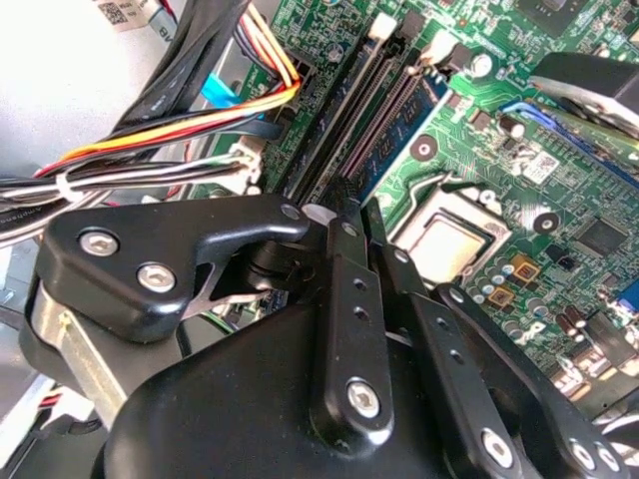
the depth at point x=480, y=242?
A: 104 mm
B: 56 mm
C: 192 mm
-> C
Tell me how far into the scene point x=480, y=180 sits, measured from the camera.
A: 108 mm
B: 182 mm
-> B
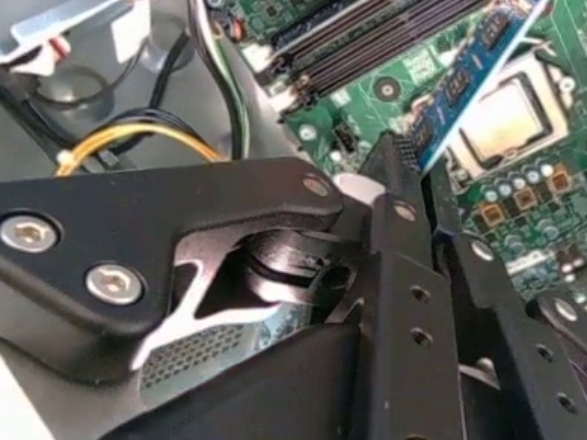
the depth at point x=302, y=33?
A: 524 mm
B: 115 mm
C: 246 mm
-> C
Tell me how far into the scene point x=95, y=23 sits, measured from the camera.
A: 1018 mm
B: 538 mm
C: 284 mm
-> C
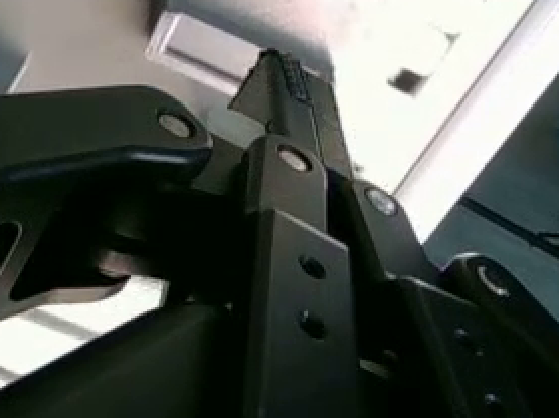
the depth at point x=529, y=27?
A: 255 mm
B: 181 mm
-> A
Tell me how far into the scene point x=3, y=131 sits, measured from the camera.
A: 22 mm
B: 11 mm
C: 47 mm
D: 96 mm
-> D
